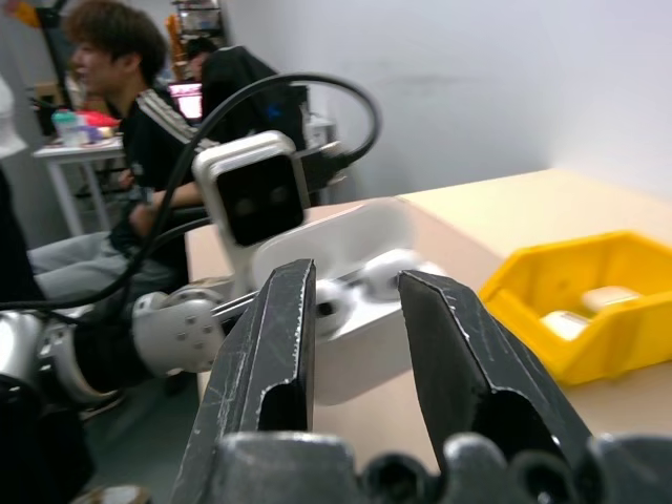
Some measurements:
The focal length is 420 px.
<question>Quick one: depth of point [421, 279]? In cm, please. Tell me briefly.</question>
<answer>The distance between the lens and point [421, 279] is 8.5 centimetres.</answer>
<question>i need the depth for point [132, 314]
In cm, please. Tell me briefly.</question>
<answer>In camera coordinates, point [132, 314] has a depth of 26.3 centimetres.</answer>
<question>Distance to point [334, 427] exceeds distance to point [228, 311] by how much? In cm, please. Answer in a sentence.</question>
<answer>Relative to the camera, point [334, 427] is deeper than point [228, 311] by 5.2 centimetres.</answer>
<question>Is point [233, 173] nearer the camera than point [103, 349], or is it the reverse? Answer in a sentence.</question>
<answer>Comparing point [233, 173] with point [103, 349], the nearer to the camera is point [233, 173].</answer>
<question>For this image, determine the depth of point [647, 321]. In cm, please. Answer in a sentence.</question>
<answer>As far as I can tell, point [647, 321] is 30.2 centimetres from the camera.</answer>
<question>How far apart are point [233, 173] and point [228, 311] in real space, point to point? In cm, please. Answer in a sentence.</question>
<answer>In the real scene, point [233, 173] and point [228, 311] are separated by 10.2 centimetres, point to point.</answer>
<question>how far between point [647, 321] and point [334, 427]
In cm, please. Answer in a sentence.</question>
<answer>Measured point to point, point [647, 321] and point [334, 427] are 24.4 centimetres apart.</answer>
